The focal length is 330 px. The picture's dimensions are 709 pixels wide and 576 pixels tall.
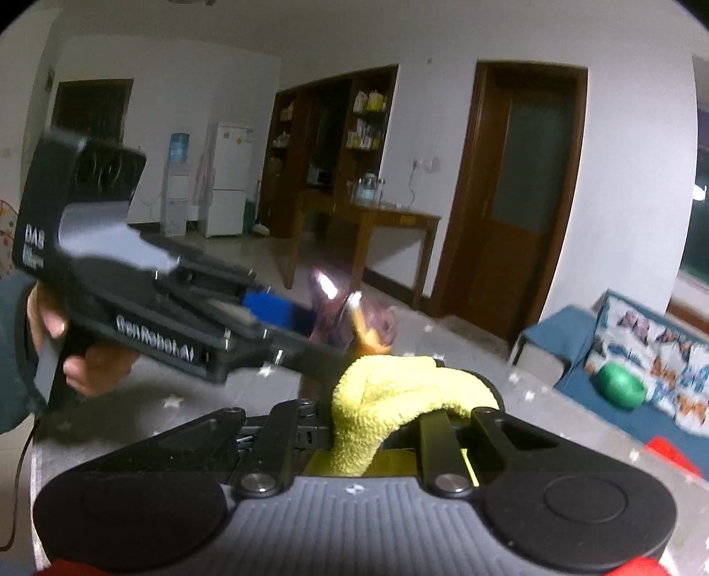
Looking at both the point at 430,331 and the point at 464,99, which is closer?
the point at 430,331

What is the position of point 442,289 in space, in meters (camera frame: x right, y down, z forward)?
(0.660, -0.139, 2.404)

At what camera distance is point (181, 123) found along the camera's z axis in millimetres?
3204

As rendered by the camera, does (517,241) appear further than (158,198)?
No

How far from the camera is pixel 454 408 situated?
88mm

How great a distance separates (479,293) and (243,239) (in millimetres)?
2828

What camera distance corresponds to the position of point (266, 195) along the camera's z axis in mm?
4209

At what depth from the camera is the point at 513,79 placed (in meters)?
1.747

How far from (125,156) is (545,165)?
239.3 centimetres

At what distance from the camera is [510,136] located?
1.983m

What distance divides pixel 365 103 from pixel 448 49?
104.4 cm

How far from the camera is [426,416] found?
8.2 centimetres

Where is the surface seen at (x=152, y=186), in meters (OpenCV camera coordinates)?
(-2.512, -1.507, 3.325)

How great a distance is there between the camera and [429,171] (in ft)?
7.641

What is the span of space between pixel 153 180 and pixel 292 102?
2029 mm

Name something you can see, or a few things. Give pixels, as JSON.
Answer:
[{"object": "yellow cloth", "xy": [399, 391]}]

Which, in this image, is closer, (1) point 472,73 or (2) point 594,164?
(2) point 594,164

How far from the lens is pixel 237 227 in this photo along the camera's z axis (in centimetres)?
390.7
